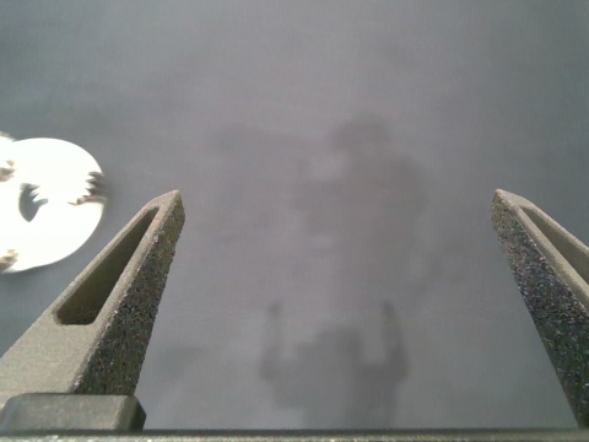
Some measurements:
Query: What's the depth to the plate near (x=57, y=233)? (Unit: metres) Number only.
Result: 0.405
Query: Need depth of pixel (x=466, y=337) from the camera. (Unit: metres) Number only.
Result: 0.363
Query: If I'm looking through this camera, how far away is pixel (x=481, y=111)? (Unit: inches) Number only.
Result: 16.3
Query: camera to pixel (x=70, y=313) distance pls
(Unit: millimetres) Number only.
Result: 82
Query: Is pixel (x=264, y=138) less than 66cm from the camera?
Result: yes
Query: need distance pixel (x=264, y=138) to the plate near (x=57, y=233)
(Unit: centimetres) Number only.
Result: 23.2
